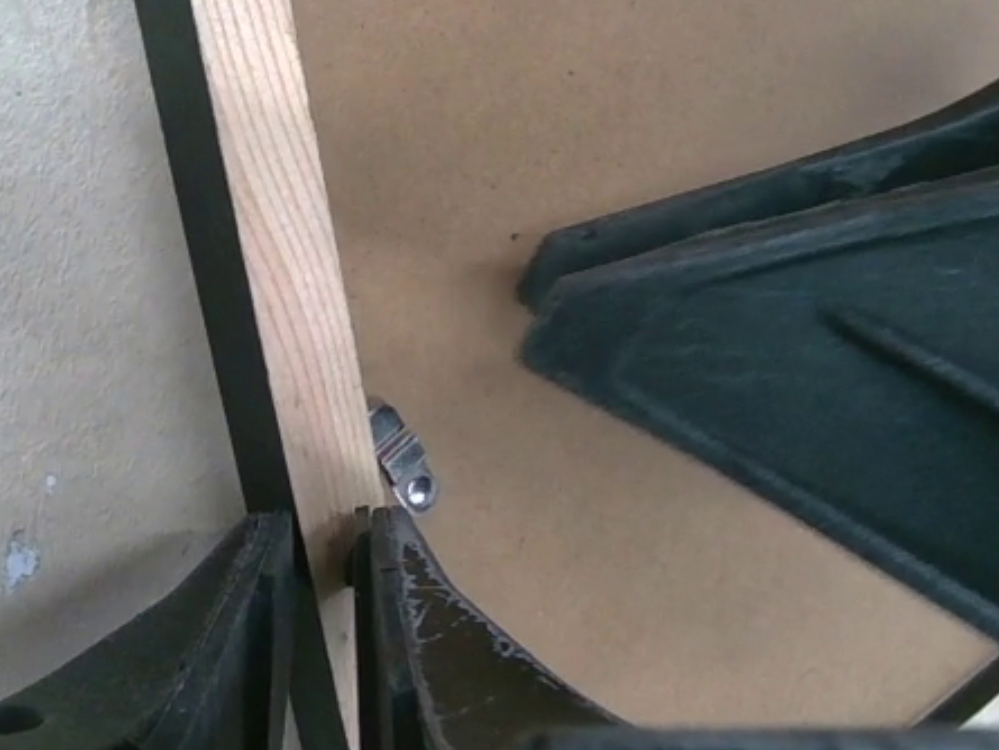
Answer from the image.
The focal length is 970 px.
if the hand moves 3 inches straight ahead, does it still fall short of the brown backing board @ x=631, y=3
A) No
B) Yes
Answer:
B
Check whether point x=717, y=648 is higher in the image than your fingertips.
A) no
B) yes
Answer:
A
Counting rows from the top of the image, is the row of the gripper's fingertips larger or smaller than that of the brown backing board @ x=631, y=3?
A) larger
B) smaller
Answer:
A
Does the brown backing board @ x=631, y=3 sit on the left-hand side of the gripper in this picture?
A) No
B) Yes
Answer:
A
